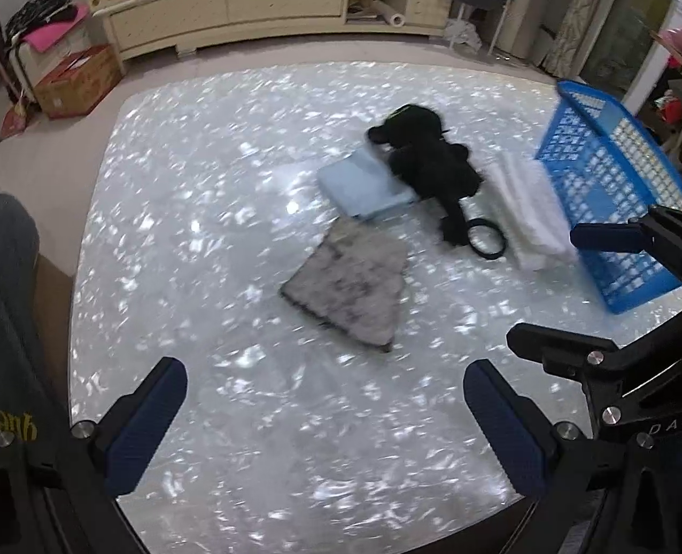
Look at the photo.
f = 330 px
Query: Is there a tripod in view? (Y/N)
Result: N.
Query: Would you say point column 211, row 140 sits under 0.2 m away from the camera? (Y/N)
Result: N.
Query: What's the depth of the light blue folded cloth in this frame?
Result: About 0.300 m.
Query: Which of point column 454, row 147 and point column 149, row 341 is the camera farther from?
Result: I think point column 454, row 147.
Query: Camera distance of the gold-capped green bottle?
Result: I'd need a view that shows the gold-capped green bottle, and this one doesn't.
Query: At which pixel can you see the white folded towel, and how far away, in m?
Result: column 532, row 216, 0.278 m
Query: At which pixel can you see the white pearly table, and how far away, in m?
Result: column 222, row 205, 0.284 m
